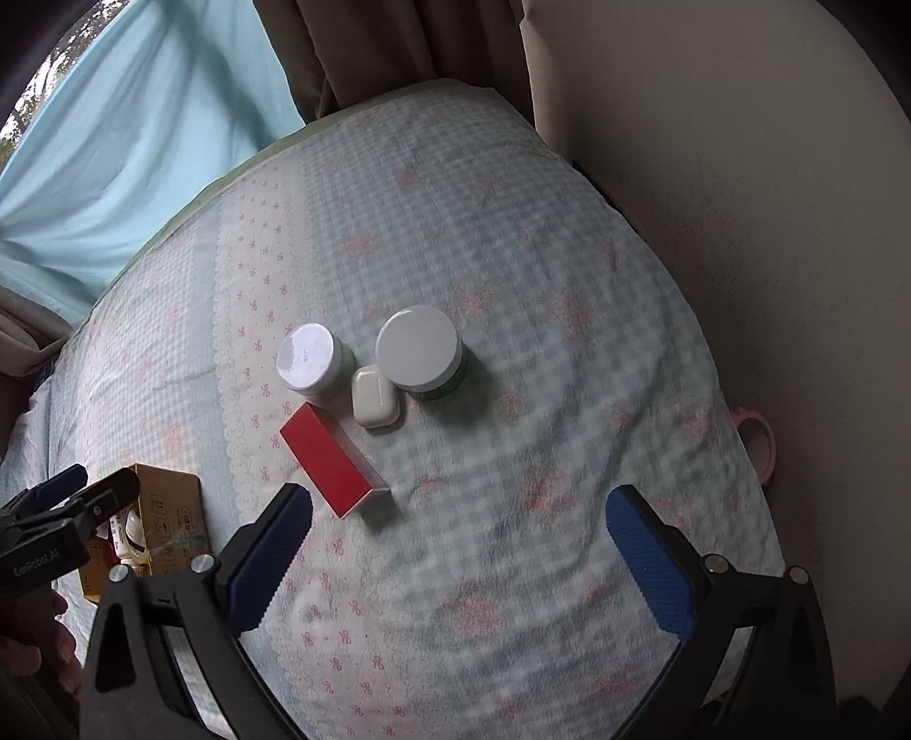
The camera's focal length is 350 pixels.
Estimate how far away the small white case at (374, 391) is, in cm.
32.7
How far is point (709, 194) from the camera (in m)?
0.311
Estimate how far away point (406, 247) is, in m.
0.365
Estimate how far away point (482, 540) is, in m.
0.269
